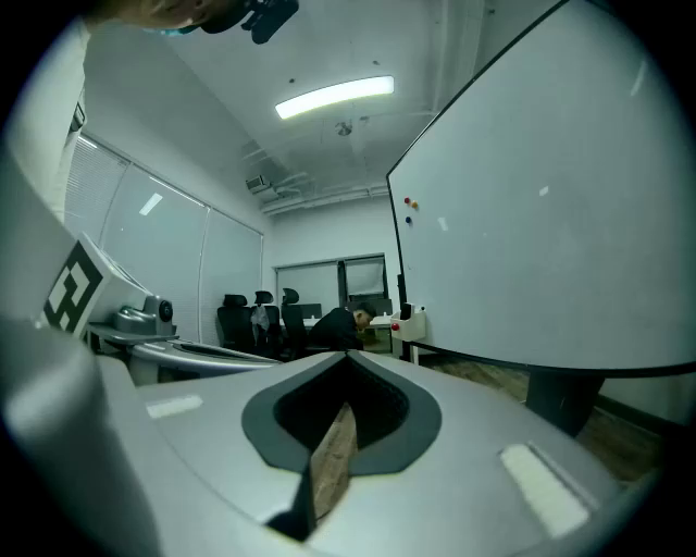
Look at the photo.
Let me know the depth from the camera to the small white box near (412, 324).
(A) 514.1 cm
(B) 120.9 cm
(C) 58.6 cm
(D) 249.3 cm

(C) 58.6 cm

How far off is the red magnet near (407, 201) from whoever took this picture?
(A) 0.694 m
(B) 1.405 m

(A) 0.694 m

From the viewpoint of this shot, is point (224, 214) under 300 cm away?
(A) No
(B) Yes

(B) Yes

